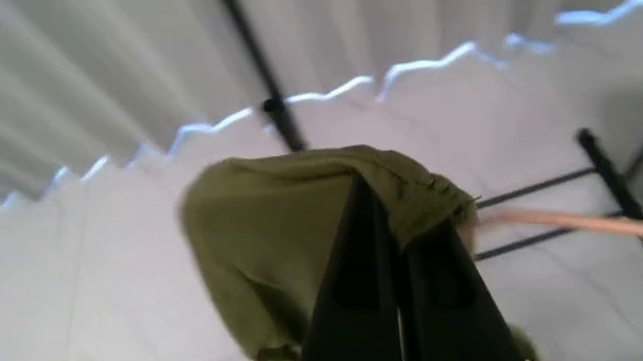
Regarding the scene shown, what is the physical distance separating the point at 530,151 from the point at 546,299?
43.7cm

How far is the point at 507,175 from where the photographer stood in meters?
1.239

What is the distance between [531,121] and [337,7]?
68.0 centimetres

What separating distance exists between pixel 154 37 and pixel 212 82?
9.37 inches

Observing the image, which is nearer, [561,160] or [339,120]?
[561,160]

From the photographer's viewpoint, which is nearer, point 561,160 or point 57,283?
point 561,160

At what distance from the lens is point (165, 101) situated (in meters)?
1.479

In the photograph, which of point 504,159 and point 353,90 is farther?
point 353,90

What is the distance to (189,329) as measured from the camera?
4.159 feet

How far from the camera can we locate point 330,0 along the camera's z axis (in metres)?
1.246

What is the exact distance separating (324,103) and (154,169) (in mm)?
653

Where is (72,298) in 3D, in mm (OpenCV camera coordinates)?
(-789, 375, 1420)

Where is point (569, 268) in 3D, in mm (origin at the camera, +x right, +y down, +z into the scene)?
(636, 227, 1076)

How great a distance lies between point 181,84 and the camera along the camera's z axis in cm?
142.4

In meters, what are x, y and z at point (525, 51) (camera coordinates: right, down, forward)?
(0.691, -0.437, 1.438)

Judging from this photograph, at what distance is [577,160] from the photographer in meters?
1.202

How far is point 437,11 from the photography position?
1.315 m

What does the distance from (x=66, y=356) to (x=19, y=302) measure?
29.6cm

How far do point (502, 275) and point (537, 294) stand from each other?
94mm

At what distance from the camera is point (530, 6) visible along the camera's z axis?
1.321m

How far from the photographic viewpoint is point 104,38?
1.232 metres
